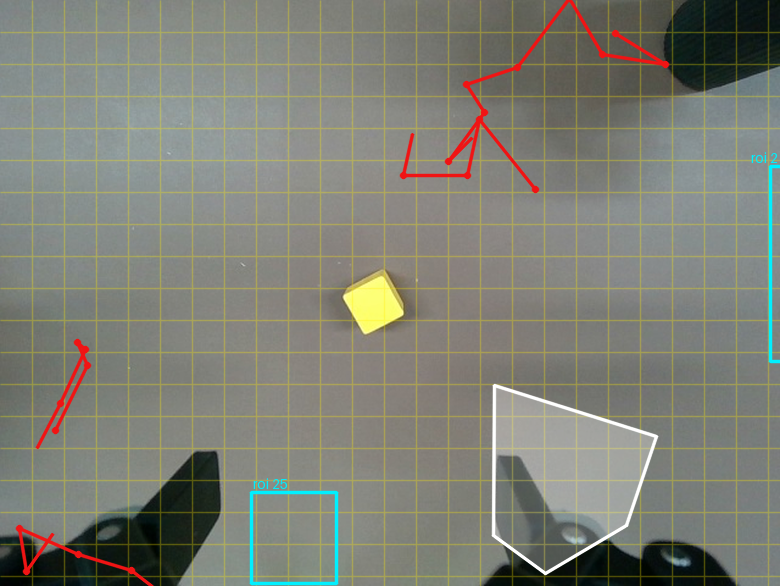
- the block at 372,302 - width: 5 cm
